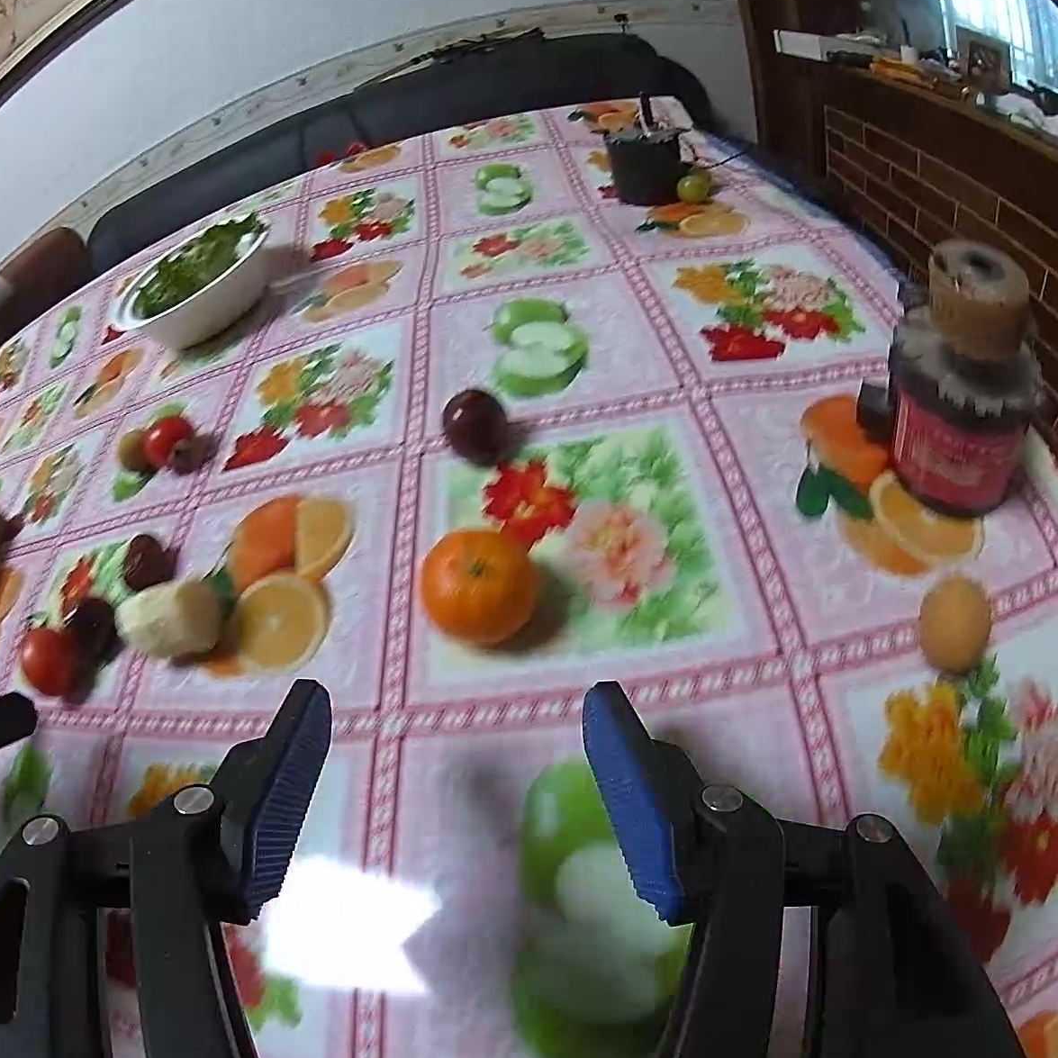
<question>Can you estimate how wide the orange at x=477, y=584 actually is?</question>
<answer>3.5 centimeters</answer>
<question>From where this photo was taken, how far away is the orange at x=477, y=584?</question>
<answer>15.3 centimeters</answer>
